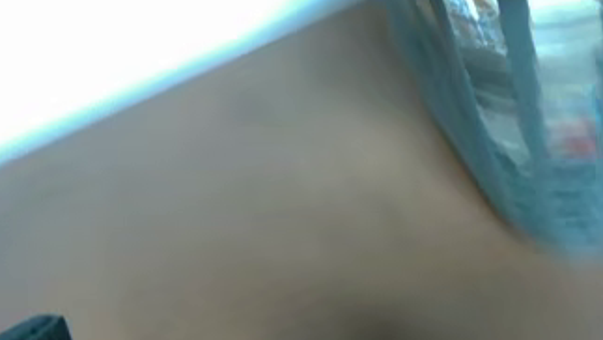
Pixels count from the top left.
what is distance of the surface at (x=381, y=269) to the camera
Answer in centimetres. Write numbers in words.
forty-two centimetres
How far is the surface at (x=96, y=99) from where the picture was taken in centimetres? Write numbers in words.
sixty-six centimetres
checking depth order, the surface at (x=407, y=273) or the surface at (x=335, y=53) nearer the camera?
the surface at (x=407, y=273)
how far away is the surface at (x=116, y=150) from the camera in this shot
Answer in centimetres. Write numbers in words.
sixty centimetres
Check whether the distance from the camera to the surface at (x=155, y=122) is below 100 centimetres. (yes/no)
yes
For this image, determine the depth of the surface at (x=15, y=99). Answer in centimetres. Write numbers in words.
sixty-three centimetres
